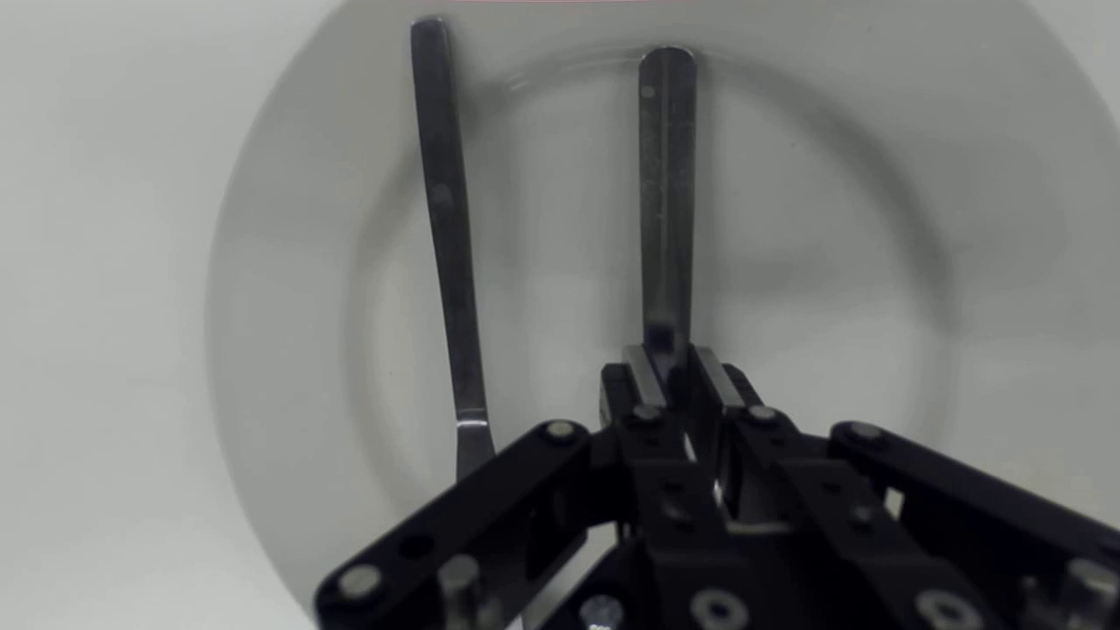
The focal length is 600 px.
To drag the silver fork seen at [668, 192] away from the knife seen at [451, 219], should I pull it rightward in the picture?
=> yes
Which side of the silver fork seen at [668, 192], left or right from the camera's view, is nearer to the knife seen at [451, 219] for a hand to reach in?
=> left
